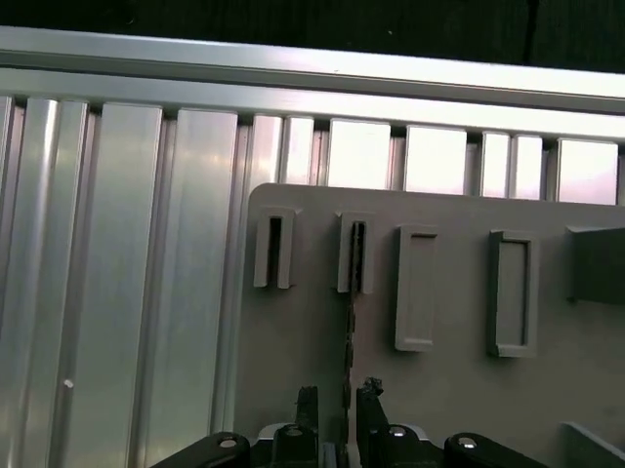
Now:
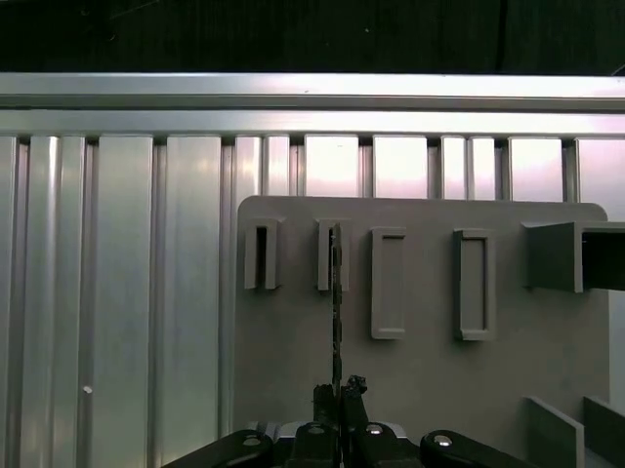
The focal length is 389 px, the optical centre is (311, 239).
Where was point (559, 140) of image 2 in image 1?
[615, 146]
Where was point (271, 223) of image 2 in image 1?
[287, 214]
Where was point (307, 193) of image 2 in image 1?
[329, 183]
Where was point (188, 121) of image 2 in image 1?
[203, 94]
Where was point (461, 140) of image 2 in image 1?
[505, 138]
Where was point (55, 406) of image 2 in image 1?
[30, 401]
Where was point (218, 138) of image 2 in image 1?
[234, 116]
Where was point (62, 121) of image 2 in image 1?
[64, 84]
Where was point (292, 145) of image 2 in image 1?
[316, 130]
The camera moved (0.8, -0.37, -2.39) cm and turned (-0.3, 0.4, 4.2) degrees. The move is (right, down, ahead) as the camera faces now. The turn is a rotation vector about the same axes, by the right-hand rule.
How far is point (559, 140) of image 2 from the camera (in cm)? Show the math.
Match in image 1: (615, 146)
Lens distortion: small
Corrected for the turn = (615, 146) rotated by (0.3, -0.4, -4.2) degrees = (603, 123)
Shift in x = 603 − 559 = 44 px
Pixels from centre = 603 − 311 = 292 px
Depth = (focal length × move right − pixels from centre × move ahead) ÷ shift = (389 × 0.8 − 292 × (-2.39)) ÷ 44 = (311.2 − (-697.88)) ÷ 44 = 1009.08 ÷ 44 = 22.9 cm
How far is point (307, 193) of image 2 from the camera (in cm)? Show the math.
Match in image 1: (329, 183)
Lens distortion: small
Corrected for the turn = (329, 183) rotated by (0.3, -0.4, -4.2) degrees = (322, 180)
Shift in x = 322 − 307 = 15 px
Pixels from centre = 322 − 311 = 11 px
Depth = (focal length × move right − pixels from centre × move ahead) ÷ shift = (389 × 0.8 − 11 × (-2.39)) ÷ 15 = (311.2 − (-26.29)) ÷ 15 = 337.49 ÷ 15 = 22.5 cm
